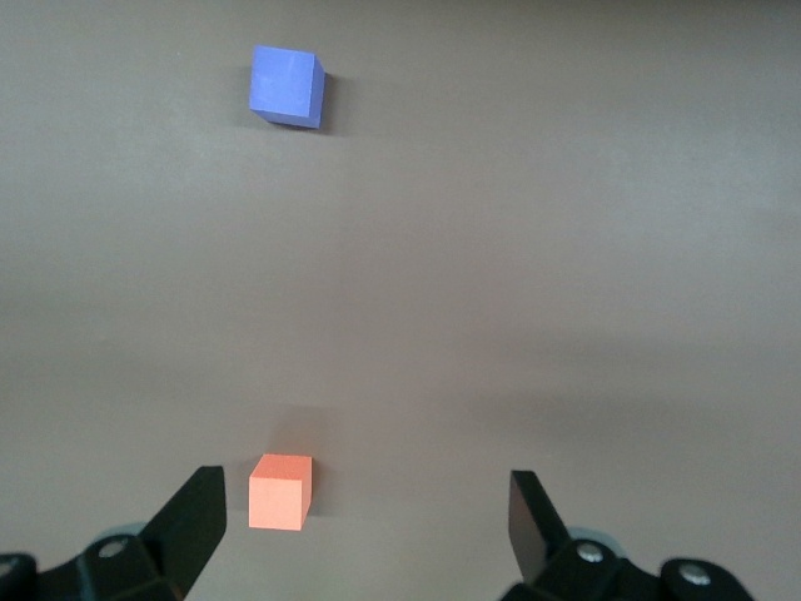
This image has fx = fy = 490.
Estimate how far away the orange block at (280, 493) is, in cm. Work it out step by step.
True size ≈ 8.4 cm
Endpoints: (280, 455), (280, 529)
Size in the image = 529 - 455 = 74 px
Distance = focal length × true size / size in the image = 490 × 8.4 / 74 = 55.6 cm
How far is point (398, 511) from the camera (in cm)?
61.5
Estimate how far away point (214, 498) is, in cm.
14.6
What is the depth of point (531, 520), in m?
0.121
